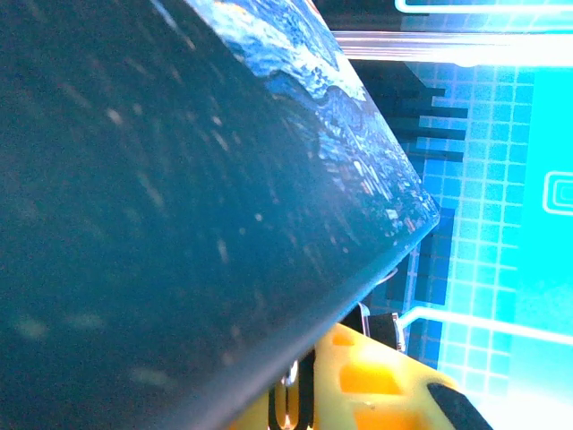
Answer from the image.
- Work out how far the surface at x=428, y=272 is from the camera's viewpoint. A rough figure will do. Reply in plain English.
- It's 63 centimeters away.
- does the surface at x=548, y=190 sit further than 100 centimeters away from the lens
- no
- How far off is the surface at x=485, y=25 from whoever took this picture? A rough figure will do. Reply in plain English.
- Roughly 62 centimeters from the viewpoint.
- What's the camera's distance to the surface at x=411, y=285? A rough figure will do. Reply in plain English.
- About 63 centimeters from the camera.
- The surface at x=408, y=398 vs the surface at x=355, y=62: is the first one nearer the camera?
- yes
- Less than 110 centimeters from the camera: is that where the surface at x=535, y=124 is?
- yes
